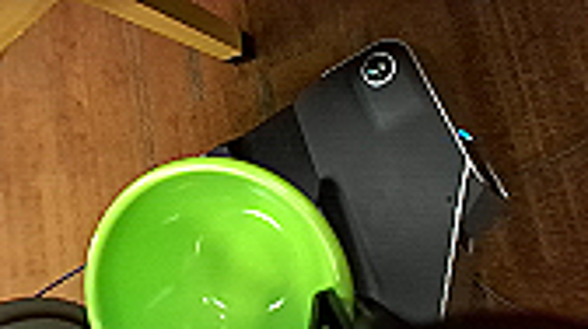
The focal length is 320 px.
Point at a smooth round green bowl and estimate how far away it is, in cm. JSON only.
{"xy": [215, 253], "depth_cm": 16.7}
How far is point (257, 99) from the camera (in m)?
0.979
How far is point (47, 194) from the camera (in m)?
1.682
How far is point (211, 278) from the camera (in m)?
0.165
